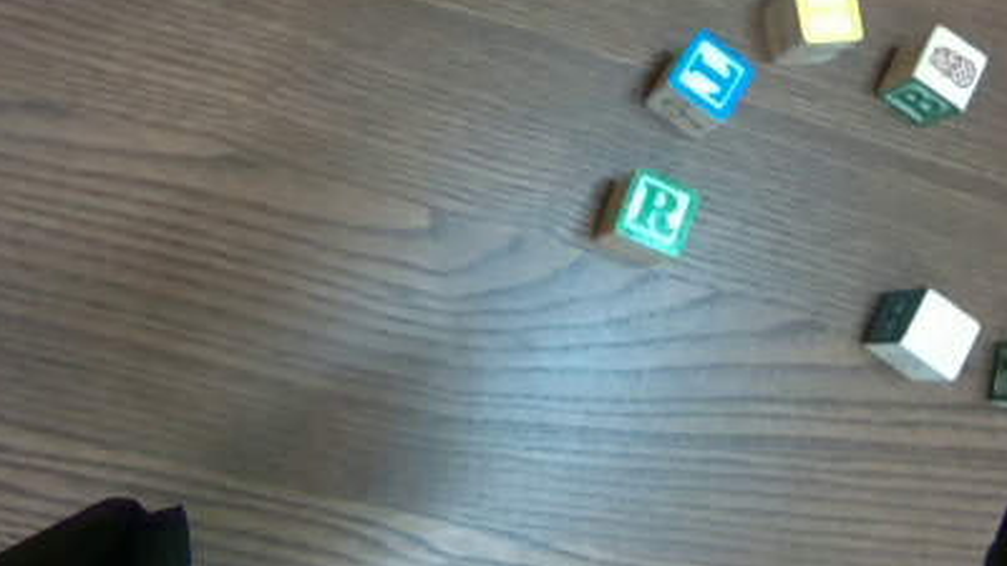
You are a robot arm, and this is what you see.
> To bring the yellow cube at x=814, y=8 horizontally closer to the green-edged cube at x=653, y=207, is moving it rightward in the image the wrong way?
yes
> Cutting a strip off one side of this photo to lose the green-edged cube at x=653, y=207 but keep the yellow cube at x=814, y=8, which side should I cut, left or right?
left
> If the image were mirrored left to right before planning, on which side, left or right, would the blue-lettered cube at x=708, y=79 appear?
left
